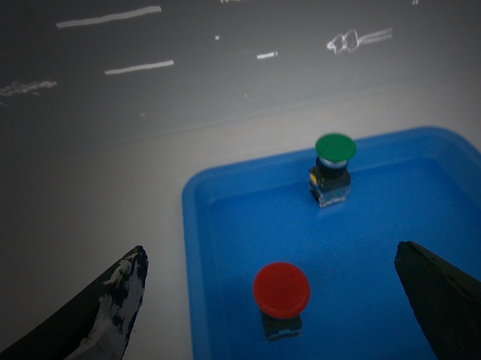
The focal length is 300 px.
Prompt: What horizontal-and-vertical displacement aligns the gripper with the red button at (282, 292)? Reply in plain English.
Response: Slide 1.5 cm to the right and 9.1 cm down.

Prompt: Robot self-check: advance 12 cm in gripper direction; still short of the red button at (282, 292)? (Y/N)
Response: N

